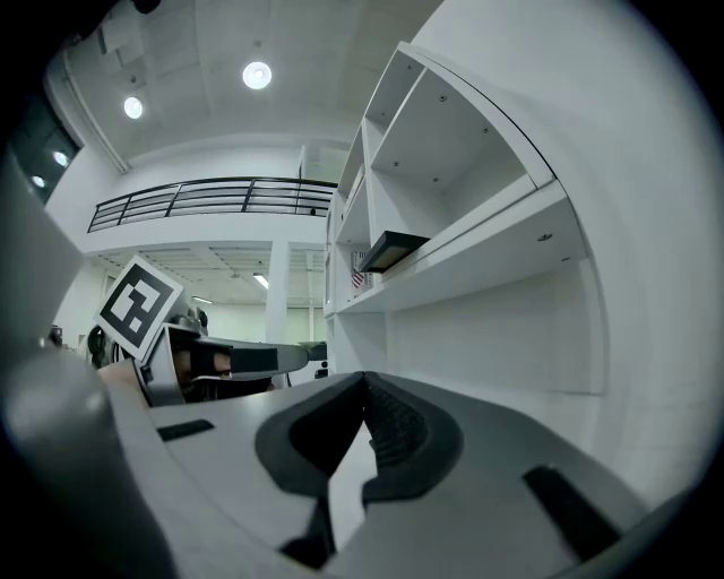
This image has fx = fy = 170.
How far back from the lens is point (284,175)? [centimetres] Looking through the camera, point (284,175) is about 301.4 cm away.
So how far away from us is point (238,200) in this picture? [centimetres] From where the picture was taken, point (238,200) is about 242.8 cm away.
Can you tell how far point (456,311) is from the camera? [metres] Point (456,311) is at a depth of 0.457 m.
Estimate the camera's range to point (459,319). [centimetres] Seen from the camera, point (459,319) lies at a depth of 44.3 cm.
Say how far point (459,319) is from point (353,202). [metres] In the real scene, point (459,319) and point (353,202) are separated by 0.477 m, point to point.
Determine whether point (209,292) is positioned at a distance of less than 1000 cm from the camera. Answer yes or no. yes
